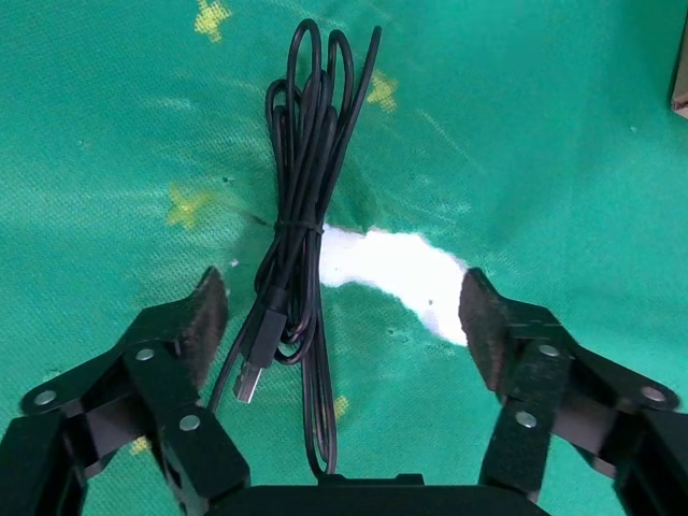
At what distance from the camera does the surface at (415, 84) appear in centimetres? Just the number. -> 17.4
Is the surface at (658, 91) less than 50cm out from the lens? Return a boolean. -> true
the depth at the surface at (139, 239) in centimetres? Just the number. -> 14.0
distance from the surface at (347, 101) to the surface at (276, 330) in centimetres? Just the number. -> 7.9
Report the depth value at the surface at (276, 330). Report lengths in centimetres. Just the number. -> 14.0
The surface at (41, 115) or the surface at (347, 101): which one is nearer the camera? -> surface at (41, 115)
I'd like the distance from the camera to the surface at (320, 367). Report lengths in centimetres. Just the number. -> 15.1
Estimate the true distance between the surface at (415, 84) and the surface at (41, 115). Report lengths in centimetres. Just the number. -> 12.4
